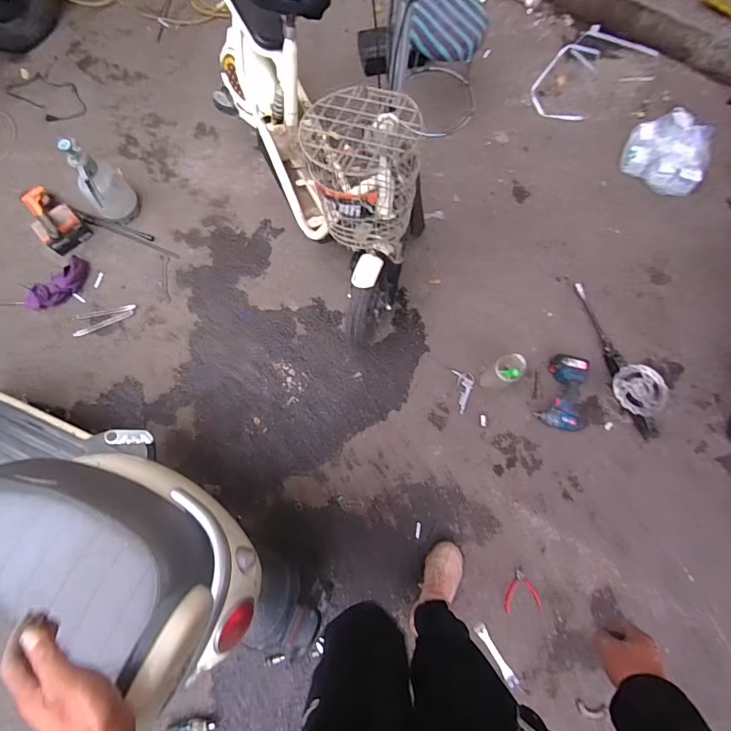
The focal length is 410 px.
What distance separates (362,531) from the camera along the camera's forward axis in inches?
52.32

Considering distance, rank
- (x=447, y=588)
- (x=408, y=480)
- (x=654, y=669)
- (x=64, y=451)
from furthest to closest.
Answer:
(x=408, y=480), (x=447, y=588), (x=64, y=451), (x=654, y=669)

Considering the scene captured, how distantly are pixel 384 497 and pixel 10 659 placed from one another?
108.8 centimetres

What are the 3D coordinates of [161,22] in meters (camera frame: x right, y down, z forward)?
(-0.887, -1.479, 1.864)

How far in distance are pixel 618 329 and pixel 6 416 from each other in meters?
2.00

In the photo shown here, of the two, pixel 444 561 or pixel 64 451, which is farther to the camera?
pixel 444 561

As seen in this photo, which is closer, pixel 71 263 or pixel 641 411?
pixel 641 411

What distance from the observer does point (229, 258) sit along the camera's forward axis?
63.13 inches

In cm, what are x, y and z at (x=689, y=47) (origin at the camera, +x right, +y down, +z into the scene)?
(127.4, -124.5, 172.8)

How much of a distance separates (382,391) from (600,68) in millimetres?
1639

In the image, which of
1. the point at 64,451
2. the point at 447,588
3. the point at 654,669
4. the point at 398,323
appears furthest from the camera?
the point at 398,323

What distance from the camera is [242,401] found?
143.8 cm

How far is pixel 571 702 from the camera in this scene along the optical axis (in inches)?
46.92

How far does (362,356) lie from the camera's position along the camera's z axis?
1.51m

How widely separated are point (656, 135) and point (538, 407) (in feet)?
3.69

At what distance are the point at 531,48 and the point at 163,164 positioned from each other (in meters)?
1.60

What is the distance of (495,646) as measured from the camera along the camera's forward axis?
1.23 m

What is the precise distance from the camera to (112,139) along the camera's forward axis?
1.78 meters

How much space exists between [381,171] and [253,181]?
0.84 metres

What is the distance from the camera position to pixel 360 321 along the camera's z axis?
4.212 feet

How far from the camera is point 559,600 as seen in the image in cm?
128.6

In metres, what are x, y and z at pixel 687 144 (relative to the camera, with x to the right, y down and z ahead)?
(1.142, -0.775, 1.532)

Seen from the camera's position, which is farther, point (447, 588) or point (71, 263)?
point (71, 263)
